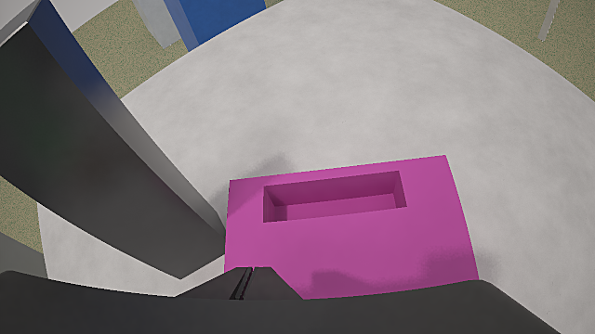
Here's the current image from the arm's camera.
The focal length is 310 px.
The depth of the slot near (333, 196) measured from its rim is 0.043m.
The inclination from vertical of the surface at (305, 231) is 90°.
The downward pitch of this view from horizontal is 57°.
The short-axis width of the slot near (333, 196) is 0.034m.
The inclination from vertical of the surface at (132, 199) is 0°.
